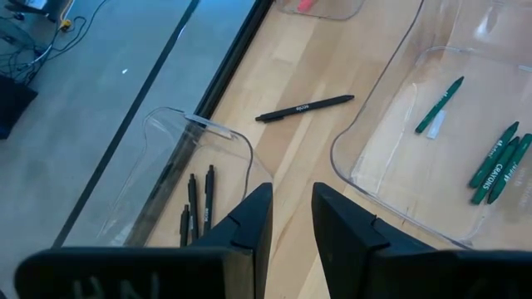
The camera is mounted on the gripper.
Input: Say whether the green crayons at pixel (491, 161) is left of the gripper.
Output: No
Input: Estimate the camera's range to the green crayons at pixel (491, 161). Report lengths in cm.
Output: 29.3 centimetres
